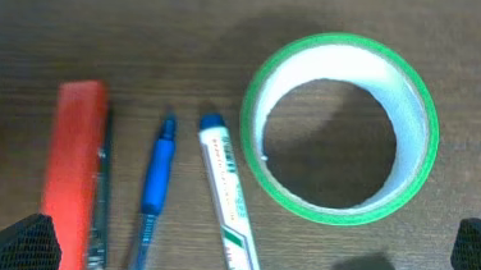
Which side of the frame, left or right, would you cut away to lose the green tape roll while keeping the blue cap at (x=211, y=120)? Right.
If the green tape roll were shoved to the right across the picture, would it head toward the middle or the edge? The edge.
